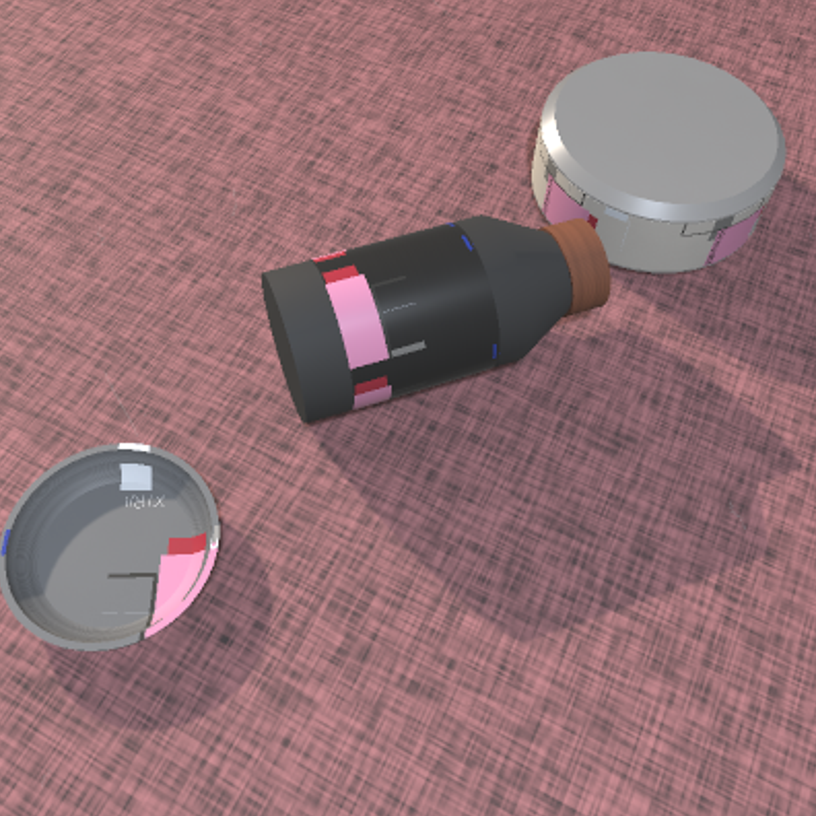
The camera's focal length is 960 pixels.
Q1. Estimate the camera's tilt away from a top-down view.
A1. 31 degrees

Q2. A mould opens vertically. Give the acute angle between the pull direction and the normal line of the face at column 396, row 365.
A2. 70 degrees

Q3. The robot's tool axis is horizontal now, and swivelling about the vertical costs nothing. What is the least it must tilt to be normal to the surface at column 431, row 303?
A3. 58 degrees

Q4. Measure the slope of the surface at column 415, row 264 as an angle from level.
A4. 0 degrees

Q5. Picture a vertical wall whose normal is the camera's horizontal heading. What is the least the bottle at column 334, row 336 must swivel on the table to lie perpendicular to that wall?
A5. 67 degrees

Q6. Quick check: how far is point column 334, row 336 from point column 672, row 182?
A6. 0.13 metres

